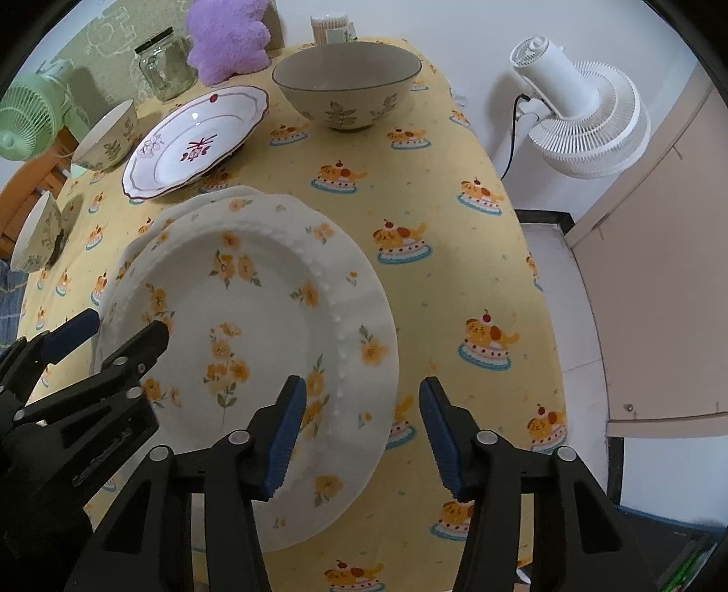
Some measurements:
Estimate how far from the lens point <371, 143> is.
0.217 m.

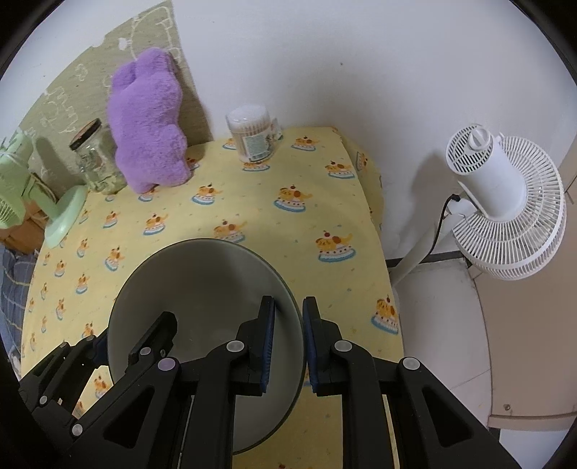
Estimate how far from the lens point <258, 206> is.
0.255 m.

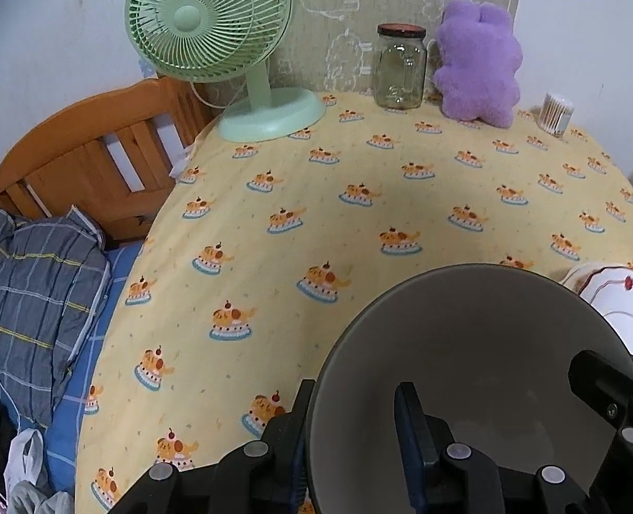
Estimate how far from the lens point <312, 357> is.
0.225 m.

